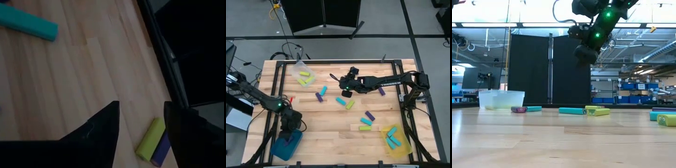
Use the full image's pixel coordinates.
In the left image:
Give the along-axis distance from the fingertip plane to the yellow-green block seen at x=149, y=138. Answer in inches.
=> Along where the gripper points, the separation between its tips and the yellow-green block seen at x=149, y=138 is 4.7 in.
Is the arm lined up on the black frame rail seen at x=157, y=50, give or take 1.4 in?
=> No.
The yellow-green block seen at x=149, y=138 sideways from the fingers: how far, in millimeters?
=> The TCP must translate sideways to align with the yellow-green block seen at x=149, y=138, by 28 mm right.
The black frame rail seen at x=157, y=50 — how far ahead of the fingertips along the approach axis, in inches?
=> Measured along the approach axis, the fingertips are short of the black frame rail seen at x=157, y=50 by 10.2 in.
